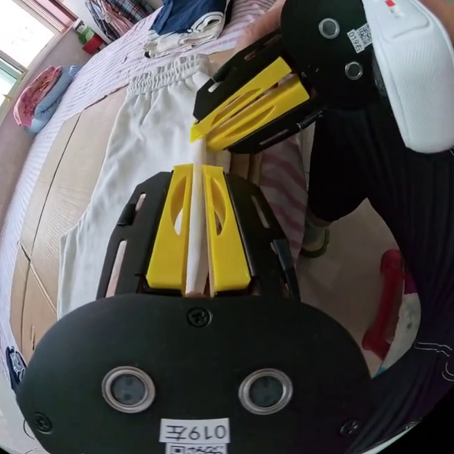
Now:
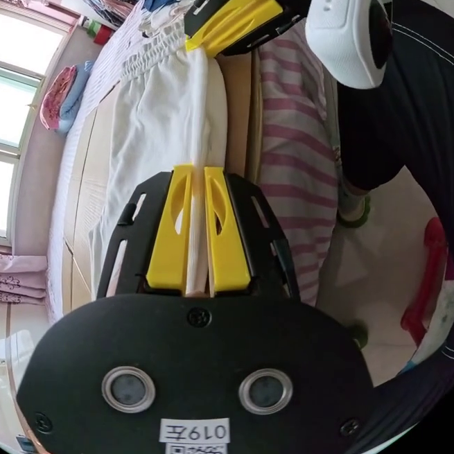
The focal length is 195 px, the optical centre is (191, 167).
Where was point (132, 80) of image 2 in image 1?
[139, 94]
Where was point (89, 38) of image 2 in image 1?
[79, 43]
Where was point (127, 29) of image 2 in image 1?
[125, 45]
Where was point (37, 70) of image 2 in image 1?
[22, 61]
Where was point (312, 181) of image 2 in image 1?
[287, 204]
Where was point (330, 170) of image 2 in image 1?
[301, 197]
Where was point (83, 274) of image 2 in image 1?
[43, 281]
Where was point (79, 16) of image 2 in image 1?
[76, 19]
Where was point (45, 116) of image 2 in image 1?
[19, 111]
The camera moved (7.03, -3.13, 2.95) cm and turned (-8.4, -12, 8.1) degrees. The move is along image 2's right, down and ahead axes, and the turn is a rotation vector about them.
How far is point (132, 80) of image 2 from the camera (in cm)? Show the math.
In image 1: (139, 94)
Lens distortion: too large to triangulate
Estimated depth ≈ 39.6 cm
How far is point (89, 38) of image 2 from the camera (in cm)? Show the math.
In image 1: (79, 43)
Lens distortion: too large to triangulate
Estimated depth ≈ 230.3 cm
